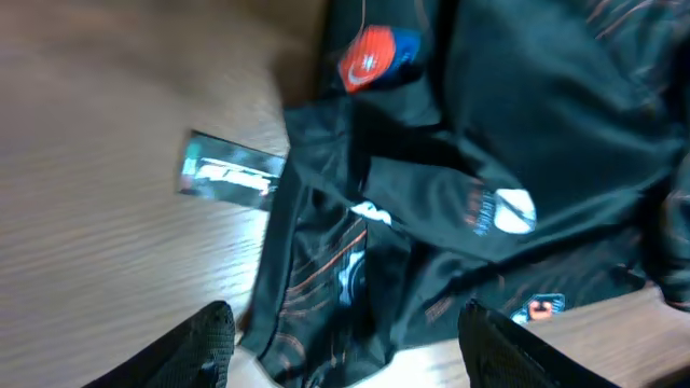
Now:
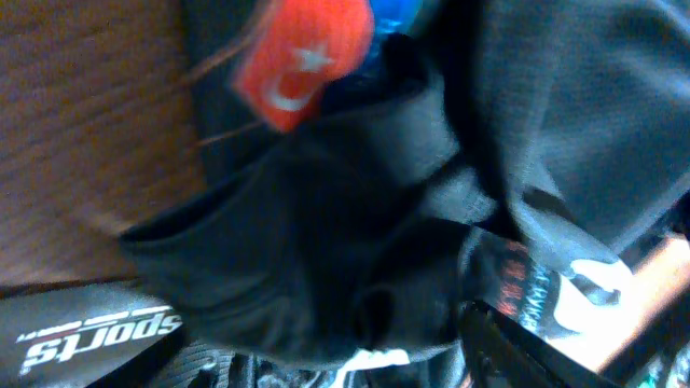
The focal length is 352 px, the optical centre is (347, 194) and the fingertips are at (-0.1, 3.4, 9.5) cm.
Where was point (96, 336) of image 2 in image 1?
[229, 174]
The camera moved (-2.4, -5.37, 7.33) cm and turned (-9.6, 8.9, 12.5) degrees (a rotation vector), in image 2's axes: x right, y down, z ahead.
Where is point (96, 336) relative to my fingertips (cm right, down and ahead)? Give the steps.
Same point in image 1: (229, 174)
Lens distortion: small
Without the rotation = (229, 174) rotated by (9.6, -8.9, -12.5) degrees = (153, 146)
Disparity in y = 146 - 336 = -190 px
Pixels from centre = 146 - 194 = -48 px
Depth = (focal length · move down - pixels from centre · move ahead) / disparity = (352 · (-5.37) - (-48) · 7.33) / (-190) = (-1890.24 - (-351.84)) / (-190) = -1538.4 / (-190) = 8.1 cm
Right of the camera = (x - centre x) · depth / focal length = (96 - 347) · 8.1 / 352 = -5.8 cm
Down from the camera = (y - centre y) · depth / focal length = (336 - 194) · 8.1 / 352 = 3.3 cm
Offset = (right, down, depth) - fingertips = (-5.8, 3.3, 8.1) - (-0.1, 3.4, 9.5) = (-5.7, -0.1, -1.4) cm
Between the fingers? no
